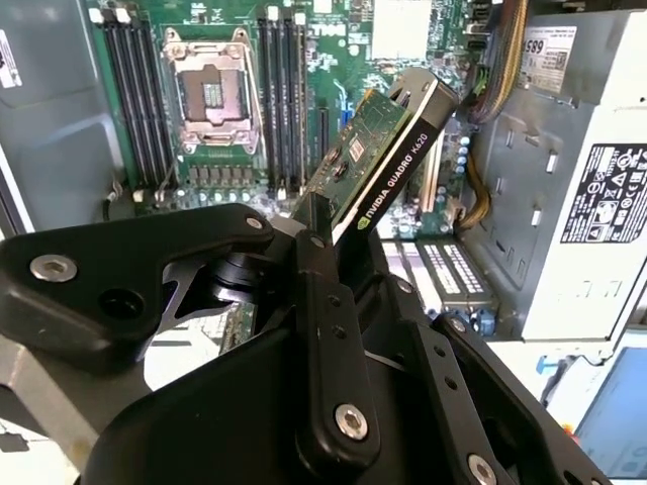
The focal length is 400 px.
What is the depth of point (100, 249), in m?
0.07
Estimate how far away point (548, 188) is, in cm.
26.1
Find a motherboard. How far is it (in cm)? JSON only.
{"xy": [233, 95], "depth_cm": 34.2}
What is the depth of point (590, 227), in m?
0.25
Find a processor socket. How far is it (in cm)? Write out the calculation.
Position in the image: (212, 71)
Endpoints: (177, 96), (254, 83)
Apparent span = √((254 - 177)² + (96 - 83)²) = 78 px
True span ≈ 6.8 cm
Depth = focal length · true span / apparent span = 400 · 6.8 / 78 = 34.9 cm
